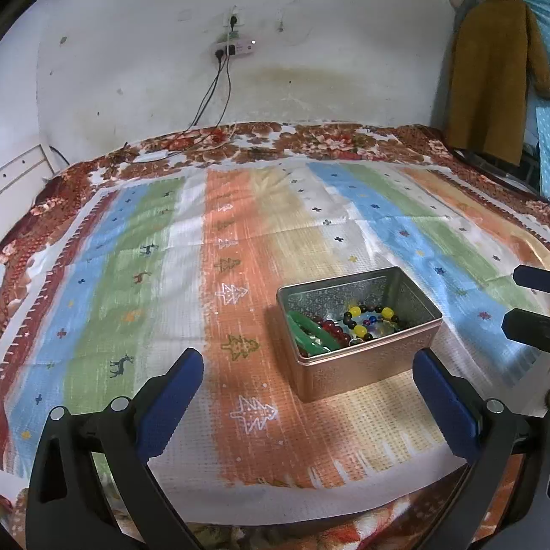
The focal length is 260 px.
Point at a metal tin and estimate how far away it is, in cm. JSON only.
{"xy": [346, 369], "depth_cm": 20.8}
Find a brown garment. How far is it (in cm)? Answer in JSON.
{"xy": [494, 117], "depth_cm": 77.8}
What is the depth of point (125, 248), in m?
0.399
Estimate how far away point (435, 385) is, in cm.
8.6
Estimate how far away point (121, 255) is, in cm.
38.1
